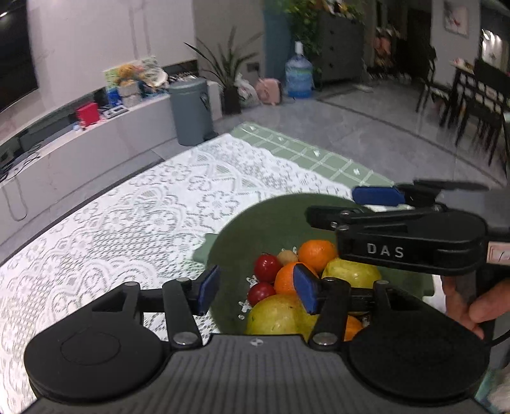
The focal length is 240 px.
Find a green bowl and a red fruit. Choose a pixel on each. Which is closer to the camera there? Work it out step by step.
Green bowl: pixel (275, 224), depth ≈ 27.0 cm
Red fruit: pixel (261, 291), depth ≈ 23.7 cm
Compare the depths: 23.7 < 27.0
Answer: red fruit
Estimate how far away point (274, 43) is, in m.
1.972
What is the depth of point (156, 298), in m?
0.088
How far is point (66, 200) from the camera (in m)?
1.121
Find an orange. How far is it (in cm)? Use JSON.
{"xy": [316, 253], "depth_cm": 25.0}
